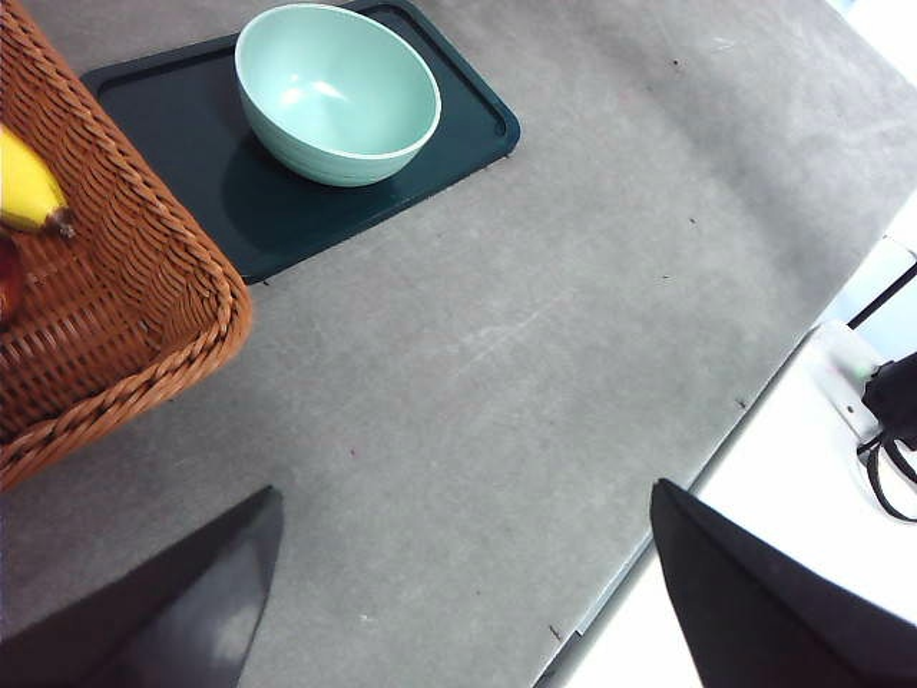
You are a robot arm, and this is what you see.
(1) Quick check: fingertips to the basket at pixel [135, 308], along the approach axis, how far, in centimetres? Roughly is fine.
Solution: around 21 centimetres
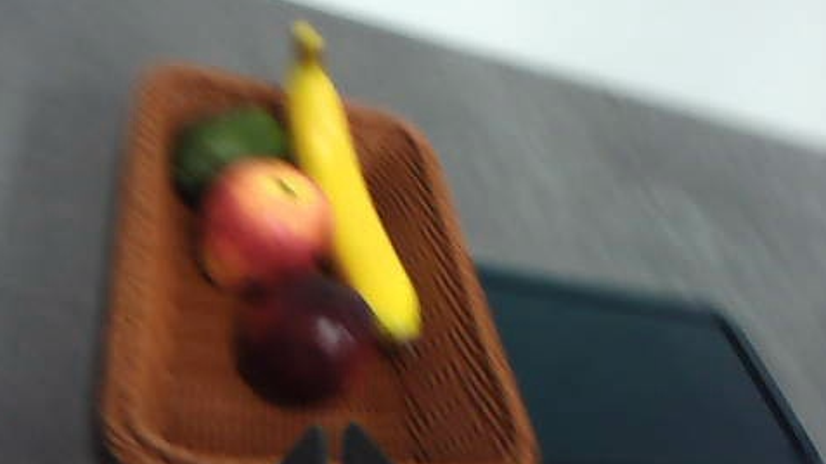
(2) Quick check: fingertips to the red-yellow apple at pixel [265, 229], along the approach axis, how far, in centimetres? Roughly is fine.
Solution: around 27 centimetres
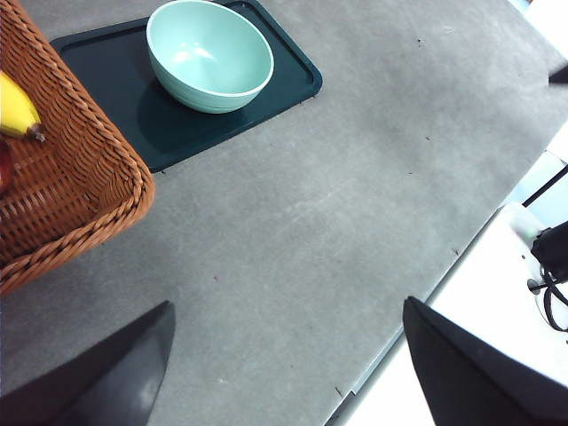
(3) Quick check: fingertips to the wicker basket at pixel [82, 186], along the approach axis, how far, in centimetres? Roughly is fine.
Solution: around 21 centimetres
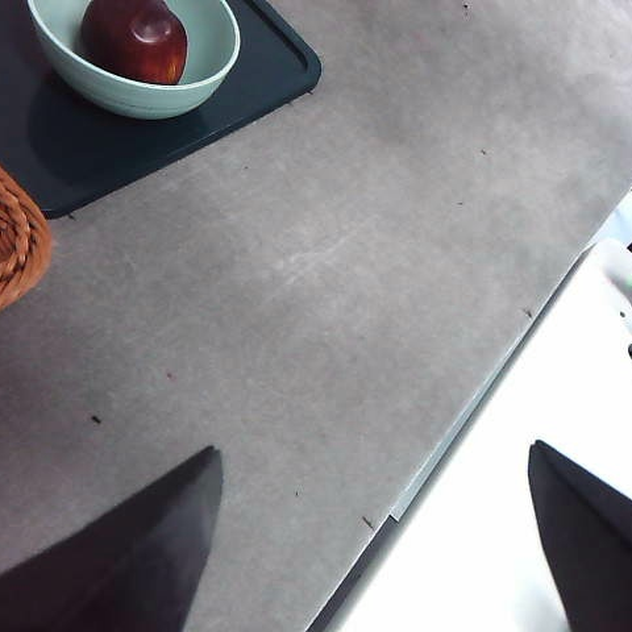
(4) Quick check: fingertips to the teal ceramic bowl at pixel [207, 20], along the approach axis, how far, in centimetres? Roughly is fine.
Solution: around 34 centimetres
